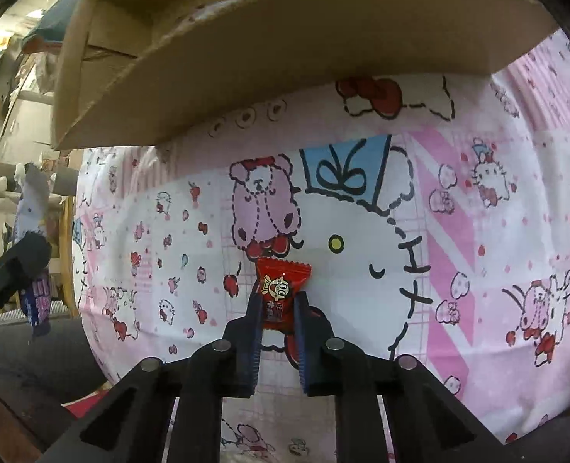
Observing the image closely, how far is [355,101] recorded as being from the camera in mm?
120

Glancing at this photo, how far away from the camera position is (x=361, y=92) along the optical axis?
0.388 ft

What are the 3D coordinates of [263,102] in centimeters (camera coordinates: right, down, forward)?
(-1.3, -8.6, 14.2)

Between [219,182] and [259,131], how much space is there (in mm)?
42

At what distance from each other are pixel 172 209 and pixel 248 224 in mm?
67

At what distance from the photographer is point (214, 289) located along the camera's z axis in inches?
5.65

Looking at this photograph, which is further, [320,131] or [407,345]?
[320,131]

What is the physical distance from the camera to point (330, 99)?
12.5 cm

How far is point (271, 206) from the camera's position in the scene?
0.135m

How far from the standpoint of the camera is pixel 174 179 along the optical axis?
0.535 ft

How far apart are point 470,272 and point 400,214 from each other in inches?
1.91

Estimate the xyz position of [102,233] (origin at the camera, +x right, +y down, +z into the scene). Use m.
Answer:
(-0.193, 0.000, 0.198)

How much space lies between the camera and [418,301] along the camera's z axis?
0.101 metres

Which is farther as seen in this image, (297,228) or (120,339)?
(120,339)

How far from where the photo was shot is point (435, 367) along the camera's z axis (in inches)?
3.54

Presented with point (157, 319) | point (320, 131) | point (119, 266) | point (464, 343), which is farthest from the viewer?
point (119, 266)

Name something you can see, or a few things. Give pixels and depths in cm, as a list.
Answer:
- small red candy packet [280, 291]: 11.7 cm

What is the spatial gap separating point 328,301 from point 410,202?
0.216ft
